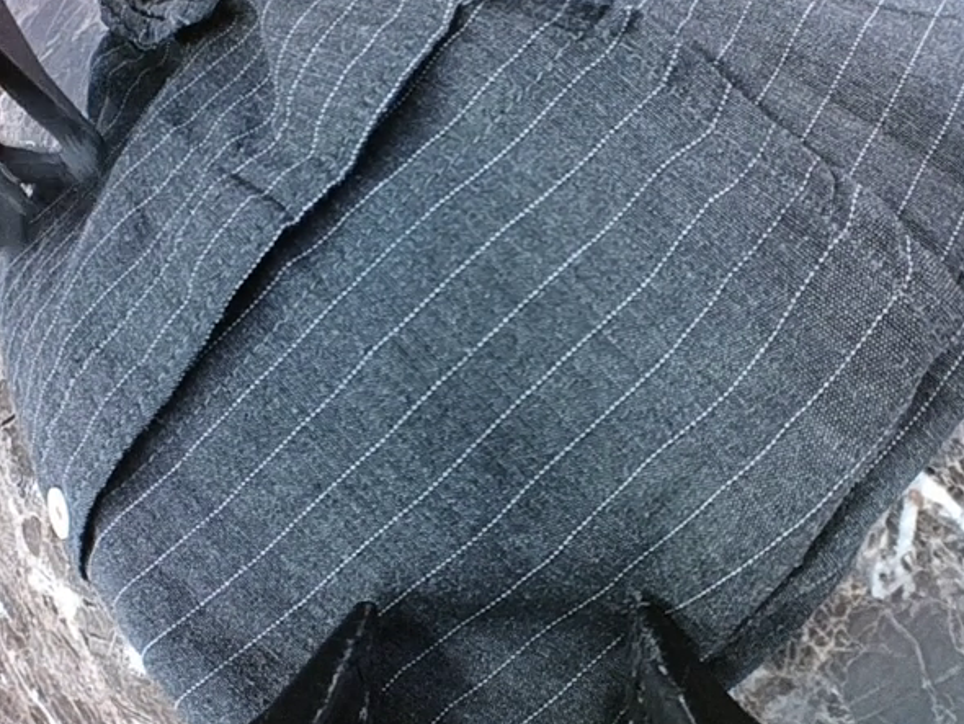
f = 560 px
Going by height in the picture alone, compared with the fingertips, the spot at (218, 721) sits lower.
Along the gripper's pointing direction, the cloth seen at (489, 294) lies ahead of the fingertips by 4.6 cm.
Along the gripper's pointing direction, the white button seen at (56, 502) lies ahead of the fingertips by 2.8 cm.
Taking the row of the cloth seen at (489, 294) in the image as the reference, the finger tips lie below it.
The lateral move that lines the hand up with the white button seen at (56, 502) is 13.0 cm left.
